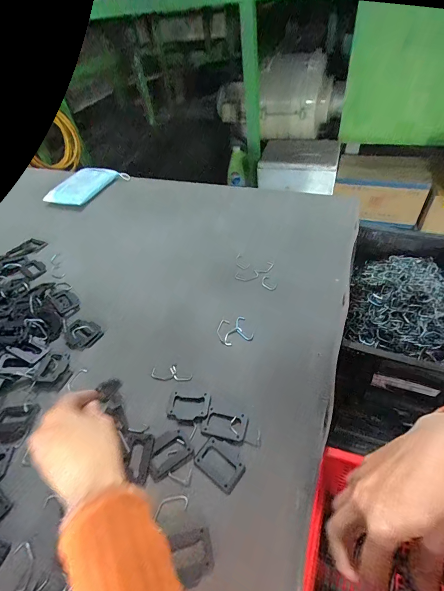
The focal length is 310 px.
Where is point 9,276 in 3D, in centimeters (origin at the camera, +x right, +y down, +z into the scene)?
(-41.3, -3.6, 59.9)

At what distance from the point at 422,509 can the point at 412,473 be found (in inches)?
0.83

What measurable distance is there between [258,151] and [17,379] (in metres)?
1.473

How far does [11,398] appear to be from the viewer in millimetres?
415

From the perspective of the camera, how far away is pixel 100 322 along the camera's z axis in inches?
19.75

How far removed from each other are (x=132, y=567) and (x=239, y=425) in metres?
0.182

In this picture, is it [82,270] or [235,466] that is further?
[82,270]

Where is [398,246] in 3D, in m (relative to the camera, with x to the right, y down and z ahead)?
(0.394, -0.109, 0.686)

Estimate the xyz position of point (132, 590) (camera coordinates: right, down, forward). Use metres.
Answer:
(-0.056, 0.184, 0.192)

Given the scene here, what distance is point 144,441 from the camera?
14.23 inches

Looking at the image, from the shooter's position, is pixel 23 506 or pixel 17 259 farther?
pixel 17 259

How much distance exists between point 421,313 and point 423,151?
1855 millimetres

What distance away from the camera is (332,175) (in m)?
1.550

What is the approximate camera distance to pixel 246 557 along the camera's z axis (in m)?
0.284

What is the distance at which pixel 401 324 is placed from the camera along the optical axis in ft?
1.792

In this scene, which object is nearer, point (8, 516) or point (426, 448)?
point (426, 448)

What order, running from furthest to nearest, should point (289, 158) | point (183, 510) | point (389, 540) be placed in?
point (289, 158)
point (183, 510)
point (389, 540)

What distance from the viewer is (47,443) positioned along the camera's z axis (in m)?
0.260

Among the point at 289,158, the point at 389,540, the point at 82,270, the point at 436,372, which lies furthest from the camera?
the point at 289,158

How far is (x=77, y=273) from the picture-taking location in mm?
594

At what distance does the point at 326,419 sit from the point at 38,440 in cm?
30.5

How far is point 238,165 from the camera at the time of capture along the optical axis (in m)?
1.808

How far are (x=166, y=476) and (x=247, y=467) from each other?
0.089 metres
